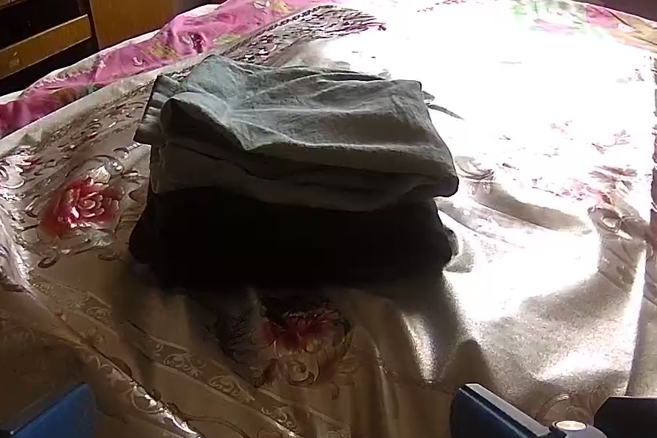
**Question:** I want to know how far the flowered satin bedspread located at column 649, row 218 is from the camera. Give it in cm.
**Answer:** It's about 37.3 cm away.

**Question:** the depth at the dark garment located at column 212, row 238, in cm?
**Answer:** Its depth is about 35.5 cm.

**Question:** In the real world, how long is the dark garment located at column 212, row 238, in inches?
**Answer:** Looks like 8.8 in.

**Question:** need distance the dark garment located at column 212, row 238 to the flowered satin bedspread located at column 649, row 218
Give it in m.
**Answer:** Just about 0.350 m.

